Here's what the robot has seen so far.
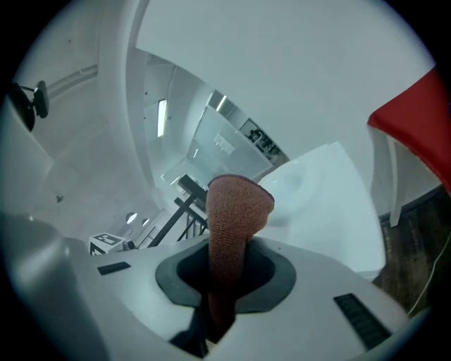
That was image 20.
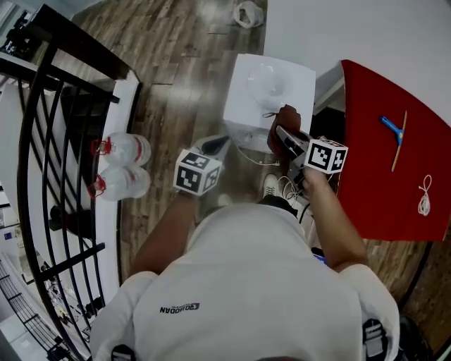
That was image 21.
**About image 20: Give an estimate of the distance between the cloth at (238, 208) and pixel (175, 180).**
4.18 meters

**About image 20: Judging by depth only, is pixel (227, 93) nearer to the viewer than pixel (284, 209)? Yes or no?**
no

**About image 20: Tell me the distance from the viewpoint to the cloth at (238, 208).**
0.08 meters

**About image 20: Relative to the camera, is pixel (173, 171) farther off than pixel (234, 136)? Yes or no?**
yes

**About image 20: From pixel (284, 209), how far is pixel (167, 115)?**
3.53 meters

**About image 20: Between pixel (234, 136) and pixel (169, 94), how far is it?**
1.92 meters

